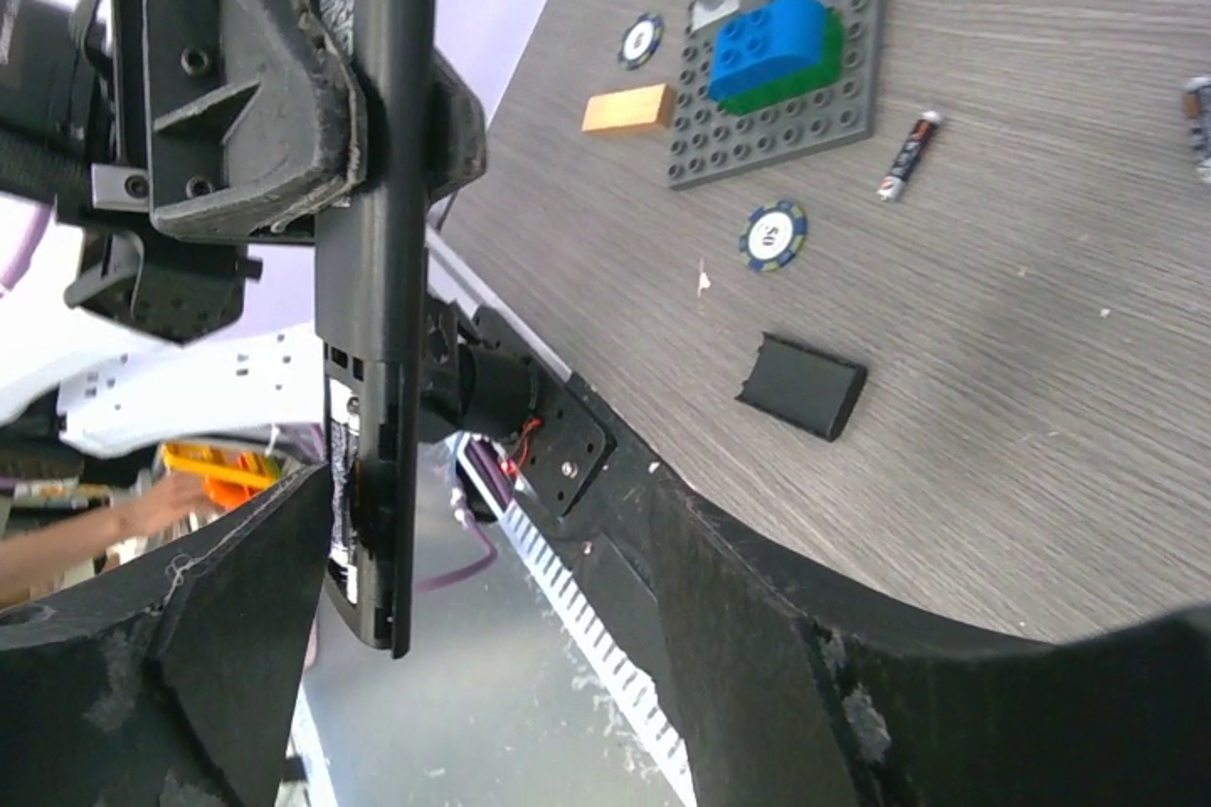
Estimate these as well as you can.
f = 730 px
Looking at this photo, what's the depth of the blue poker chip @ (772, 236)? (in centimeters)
40
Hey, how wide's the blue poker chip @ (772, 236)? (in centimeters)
4
